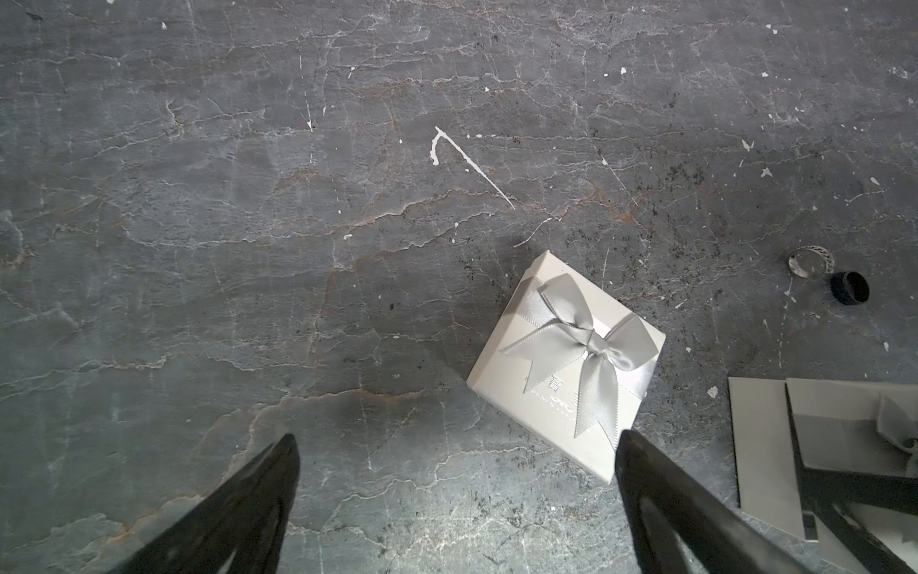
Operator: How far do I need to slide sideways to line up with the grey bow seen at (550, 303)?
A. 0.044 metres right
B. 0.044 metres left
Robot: A
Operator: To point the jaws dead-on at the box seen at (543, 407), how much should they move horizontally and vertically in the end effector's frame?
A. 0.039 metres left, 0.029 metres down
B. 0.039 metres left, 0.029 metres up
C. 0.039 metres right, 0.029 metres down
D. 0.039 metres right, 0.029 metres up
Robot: C
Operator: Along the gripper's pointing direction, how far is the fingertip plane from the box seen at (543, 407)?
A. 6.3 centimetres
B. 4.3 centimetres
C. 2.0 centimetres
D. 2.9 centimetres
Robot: B
